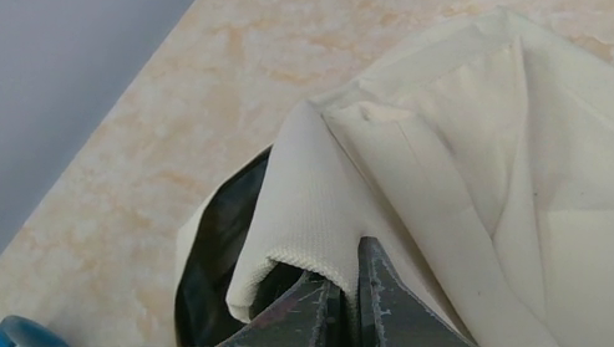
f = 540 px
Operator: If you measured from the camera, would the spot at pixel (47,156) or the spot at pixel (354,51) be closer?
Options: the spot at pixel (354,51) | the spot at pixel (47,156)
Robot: the spot at pixel (354,51)
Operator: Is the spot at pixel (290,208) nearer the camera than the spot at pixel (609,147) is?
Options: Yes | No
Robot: Yes
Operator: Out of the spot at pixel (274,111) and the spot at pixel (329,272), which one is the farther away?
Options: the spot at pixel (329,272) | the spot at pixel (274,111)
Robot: the spot at pixel (274,111)
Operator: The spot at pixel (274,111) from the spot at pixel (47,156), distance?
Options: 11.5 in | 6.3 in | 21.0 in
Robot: 11.5 in
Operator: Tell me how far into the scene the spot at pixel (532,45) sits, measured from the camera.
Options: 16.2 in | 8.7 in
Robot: 16.2 in
